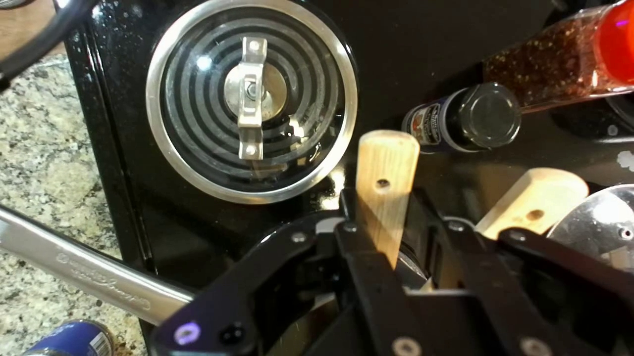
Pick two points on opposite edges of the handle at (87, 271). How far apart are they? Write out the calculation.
True span: about 2.3 cm
Opposite edges: (79, 288), (97, 250)
Span in the image = sqrt((97 - 79)^2 + (288 - 250)^2) = 42 px
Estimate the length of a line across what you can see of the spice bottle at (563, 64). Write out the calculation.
True span: about 5.8 cm
Opposite edges: (555, 23), (572, 102)
Span in the image = sqrt((572 - 555)^2 + (102 - 23)^2) = 81 px
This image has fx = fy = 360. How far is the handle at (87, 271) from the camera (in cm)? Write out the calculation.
Distance from the camera = focal length * true span / span in the image = 360 * 2.3 / 42 = 19.7 cm
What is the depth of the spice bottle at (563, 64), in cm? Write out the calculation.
Distance from the camera = focal length * true span / span in the image = 360 * 5.8 / 81 = 25.8 cm
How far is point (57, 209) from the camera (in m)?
0.361
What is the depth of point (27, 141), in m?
0.354
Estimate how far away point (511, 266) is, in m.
0.115
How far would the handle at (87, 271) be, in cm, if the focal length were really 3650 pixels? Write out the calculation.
Distance from the camera = focal length * true span / span in the image = 3650 * 2.3 / 42 = 199.9 cm
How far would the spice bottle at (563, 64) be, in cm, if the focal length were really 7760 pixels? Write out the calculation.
Distance from the camera = focal length * true span / span in the image = 7760 * 5.8 / 81 = 555.7 cm
